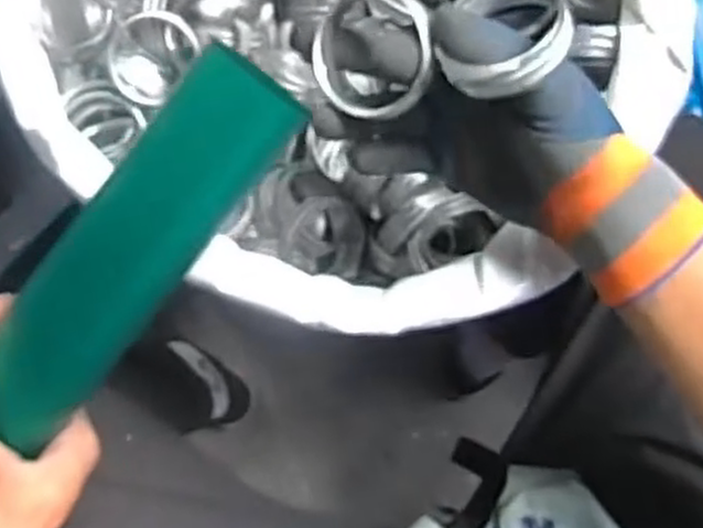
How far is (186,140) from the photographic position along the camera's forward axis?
1.088 ft

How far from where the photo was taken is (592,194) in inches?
15.17

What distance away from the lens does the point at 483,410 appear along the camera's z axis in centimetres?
94.0

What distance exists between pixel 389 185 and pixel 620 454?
242 mm

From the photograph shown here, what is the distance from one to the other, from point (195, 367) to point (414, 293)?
1.606ft

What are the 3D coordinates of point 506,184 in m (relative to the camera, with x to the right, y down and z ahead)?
(0.075, -0.039, 0.408)

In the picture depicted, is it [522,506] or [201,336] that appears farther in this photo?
[201,336]

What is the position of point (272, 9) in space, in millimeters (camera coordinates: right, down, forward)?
(-52, -168, 548)

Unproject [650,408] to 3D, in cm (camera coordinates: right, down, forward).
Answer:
(19.4, 9.3, 54.9)

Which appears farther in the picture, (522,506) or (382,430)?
(382,430)

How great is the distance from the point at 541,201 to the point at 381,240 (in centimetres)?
14.8

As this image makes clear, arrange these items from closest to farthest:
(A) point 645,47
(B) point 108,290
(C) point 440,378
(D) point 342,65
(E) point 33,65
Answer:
(B) point 108,290 → (D) point 342,65 → (A) point 645,47 → (E) point 33,65 → (C) point 440,378

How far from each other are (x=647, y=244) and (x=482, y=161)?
8.7 cm

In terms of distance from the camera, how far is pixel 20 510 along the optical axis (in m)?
0.34

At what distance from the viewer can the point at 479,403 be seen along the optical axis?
94.2 cm

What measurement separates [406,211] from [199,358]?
1.536 ft

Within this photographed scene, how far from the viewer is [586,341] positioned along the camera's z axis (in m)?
0.57

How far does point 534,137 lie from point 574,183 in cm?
3.0

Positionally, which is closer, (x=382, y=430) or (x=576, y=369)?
(x=576, y=369)

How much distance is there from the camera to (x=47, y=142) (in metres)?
0.47

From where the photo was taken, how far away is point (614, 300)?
414 mm

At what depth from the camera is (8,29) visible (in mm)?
484

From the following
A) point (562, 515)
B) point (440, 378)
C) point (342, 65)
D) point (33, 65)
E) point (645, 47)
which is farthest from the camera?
point (440, 378)
